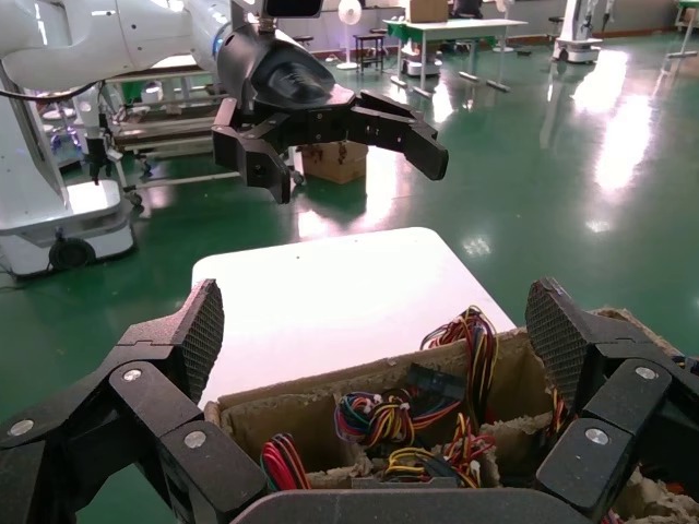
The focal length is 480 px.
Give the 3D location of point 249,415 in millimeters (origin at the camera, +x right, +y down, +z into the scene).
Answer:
(-81, 124, 381)

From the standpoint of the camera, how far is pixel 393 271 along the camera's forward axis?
1011 mm

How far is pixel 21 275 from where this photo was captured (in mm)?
2197

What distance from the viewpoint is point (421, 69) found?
5.656 meters

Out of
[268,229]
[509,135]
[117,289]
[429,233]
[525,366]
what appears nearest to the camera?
[525,366]

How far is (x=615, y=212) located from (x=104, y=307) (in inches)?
108.14

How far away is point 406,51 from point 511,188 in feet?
12.117

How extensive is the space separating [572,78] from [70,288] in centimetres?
571.3

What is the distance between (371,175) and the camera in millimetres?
3277

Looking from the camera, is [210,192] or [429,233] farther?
[210,192]

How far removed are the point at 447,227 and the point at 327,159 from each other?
940 mm

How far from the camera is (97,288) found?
2142 millimetres

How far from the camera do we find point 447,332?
45.9cm

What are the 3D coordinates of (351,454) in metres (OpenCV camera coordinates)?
(0.001, 0.153, 0.377)

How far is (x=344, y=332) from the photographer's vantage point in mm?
848

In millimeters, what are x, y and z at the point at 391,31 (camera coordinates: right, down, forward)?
(507, -2797, 5786)

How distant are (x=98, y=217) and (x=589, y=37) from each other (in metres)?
7.005

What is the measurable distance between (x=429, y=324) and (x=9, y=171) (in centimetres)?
180.1

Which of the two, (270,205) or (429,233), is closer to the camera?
(429,233)

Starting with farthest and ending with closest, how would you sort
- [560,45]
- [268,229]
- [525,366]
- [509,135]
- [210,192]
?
[560,45] → [509,135] → [210,192] → [268,229] → [525,366]

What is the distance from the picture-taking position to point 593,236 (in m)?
2.541

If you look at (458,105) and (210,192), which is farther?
(458,105)

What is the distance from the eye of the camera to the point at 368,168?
338.5 cm
